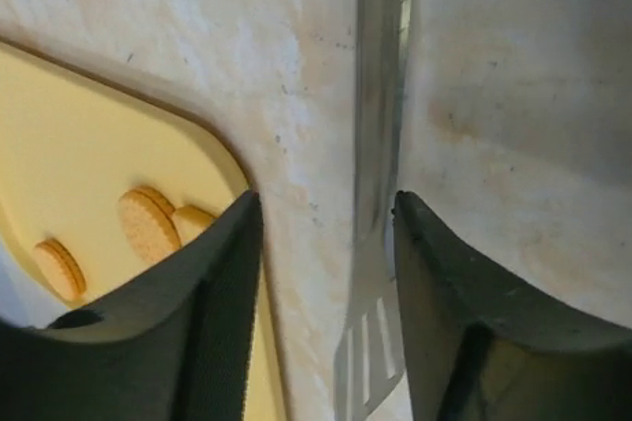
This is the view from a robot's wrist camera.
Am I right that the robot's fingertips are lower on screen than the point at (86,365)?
Nope.
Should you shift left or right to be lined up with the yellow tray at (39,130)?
Left.
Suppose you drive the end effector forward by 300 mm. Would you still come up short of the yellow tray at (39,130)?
Nope.
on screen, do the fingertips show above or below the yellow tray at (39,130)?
Below.
